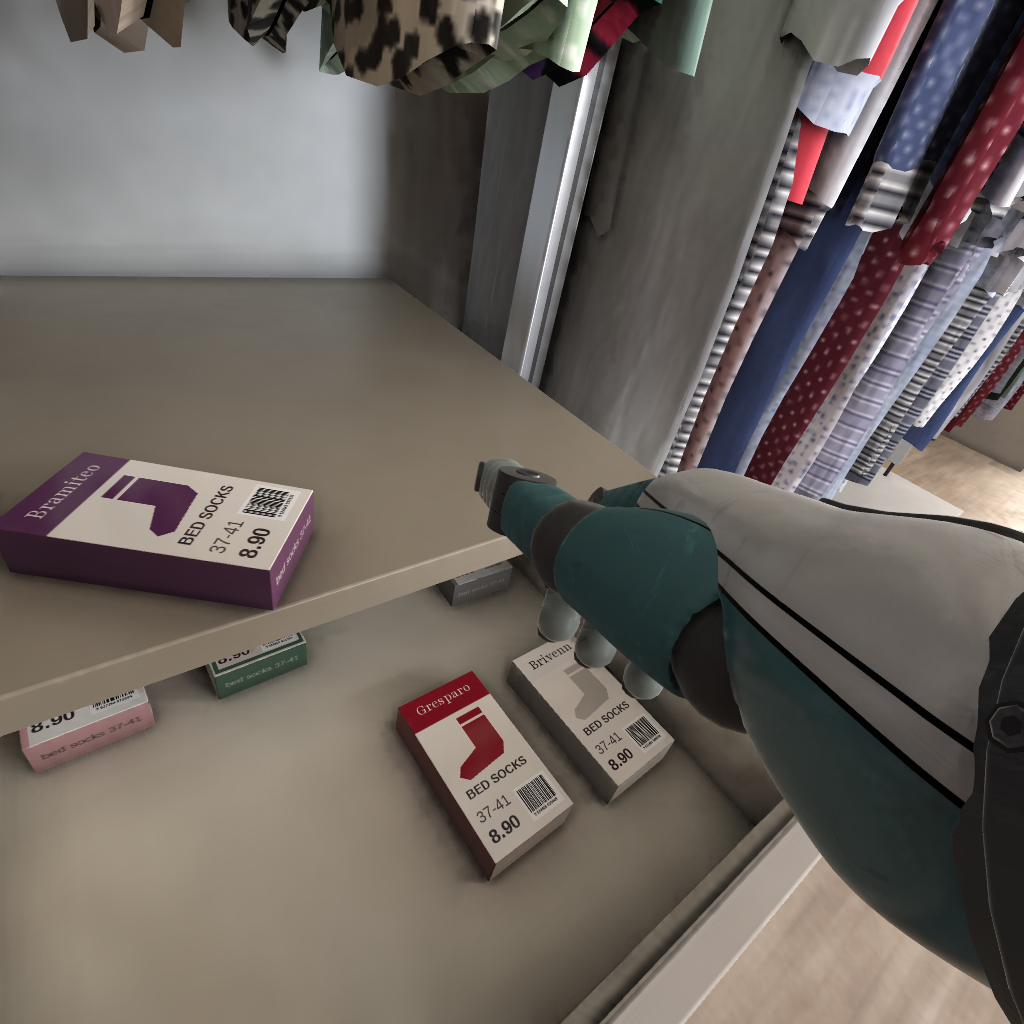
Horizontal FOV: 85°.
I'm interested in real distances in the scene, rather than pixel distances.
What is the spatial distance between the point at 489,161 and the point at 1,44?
0.451 metres

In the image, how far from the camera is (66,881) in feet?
1.075

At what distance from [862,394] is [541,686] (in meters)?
0.796

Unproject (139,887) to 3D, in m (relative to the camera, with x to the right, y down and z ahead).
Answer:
(-0.224, 0.226, 0.332)

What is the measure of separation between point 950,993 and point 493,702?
0.981 metres

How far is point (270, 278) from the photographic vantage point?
2.261ft

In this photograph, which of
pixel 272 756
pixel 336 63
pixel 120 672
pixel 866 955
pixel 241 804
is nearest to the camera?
pixel 120 672

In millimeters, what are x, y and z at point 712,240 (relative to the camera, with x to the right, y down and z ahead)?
(174, -235, 478)

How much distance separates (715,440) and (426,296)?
47.3cm

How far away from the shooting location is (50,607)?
26.7 centimetres

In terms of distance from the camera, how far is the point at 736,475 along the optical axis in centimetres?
12.0

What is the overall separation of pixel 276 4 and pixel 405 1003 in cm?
66.6

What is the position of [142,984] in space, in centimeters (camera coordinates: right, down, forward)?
(-20.0, 25.6, 29.9)

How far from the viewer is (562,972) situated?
0.339 m

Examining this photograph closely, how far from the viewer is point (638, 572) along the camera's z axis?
96 mm

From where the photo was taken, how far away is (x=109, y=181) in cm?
55.5

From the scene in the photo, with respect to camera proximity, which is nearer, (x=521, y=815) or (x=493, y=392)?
(x=521, y=815)

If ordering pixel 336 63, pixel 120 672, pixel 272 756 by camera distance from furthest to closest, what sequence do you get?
pixel 336 63, pixel 272 756, pixel 120 672

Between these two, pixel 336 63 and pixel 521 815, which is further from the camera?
pixel 336 63

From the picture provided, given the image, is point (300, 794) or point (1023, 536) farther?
point (300, 794)

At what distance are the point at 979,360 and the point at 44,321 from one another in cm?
155.4

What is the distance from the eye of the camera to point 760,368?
65.1 cm

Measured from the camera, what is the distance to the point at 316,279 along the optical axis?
0.719m
